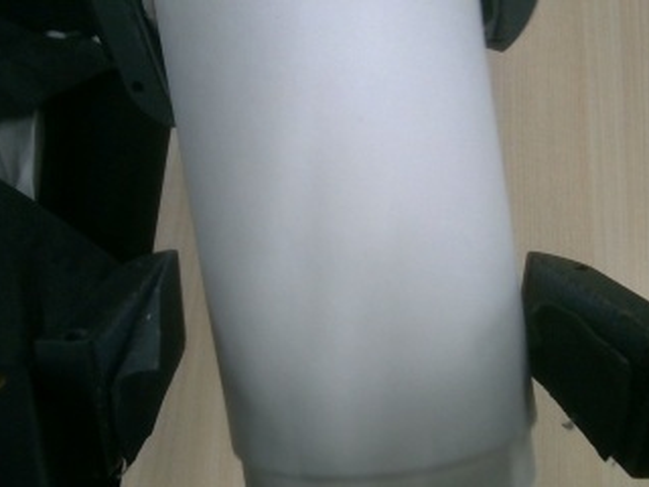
**Say which is more distant from the camera: the spot at pixel (x=297, y=134) or the spot at pixel (x=639, y=31).**
the spot at pixel (x=639, y=31)

**Distance between the spot at pixel (x=246, y=356) and the spot at pixel (x=27, y=96) please
A rough figure will do.**
242 millimeters

**Depth of the spot at pixel (x=232, y=37) from the viewer? A rough figure will do.**
86 millimeters

**Out of the spot at pixel (x=161, y=214) and the spot at pixel (x=27, y=96), which is closer in?**
the spot at pixel (x=161, y=214)

**How far into the scene is the spot at pixel (x=418, y=143), counting from the camera? A rough figure will do.**
70 millimeters

**how far the spot at pixel (x=639, y=31) from the spot at pixel (x=232, y=37)
A rough figure will do.**
243 millimeters

